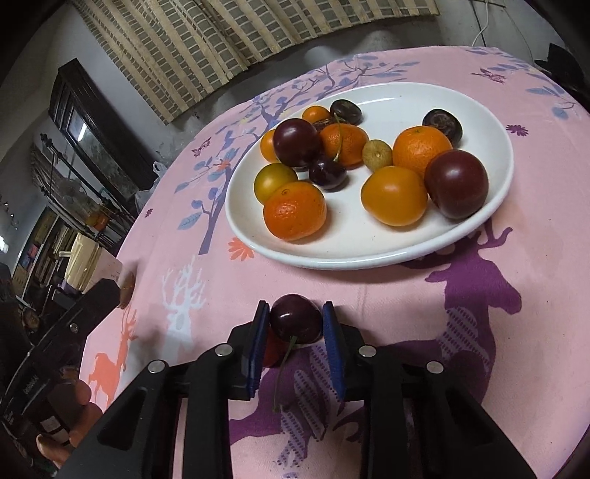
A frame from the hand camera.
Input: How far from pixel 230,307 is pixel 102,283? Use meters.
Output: The distance is about 0.099 m.
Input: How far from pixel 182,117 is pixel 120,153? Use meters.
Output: The distance is about 0.504 m.
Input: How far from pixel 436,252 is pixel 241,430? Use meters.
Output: The distance is about 0.168 m.
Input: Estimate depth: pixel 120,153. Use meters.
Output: 1.042 m or so.
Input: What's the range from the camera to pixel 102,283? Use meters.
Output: Close to 0.094 m.
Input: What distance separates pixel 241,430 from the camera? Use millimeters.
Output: Approximately 111 mm.
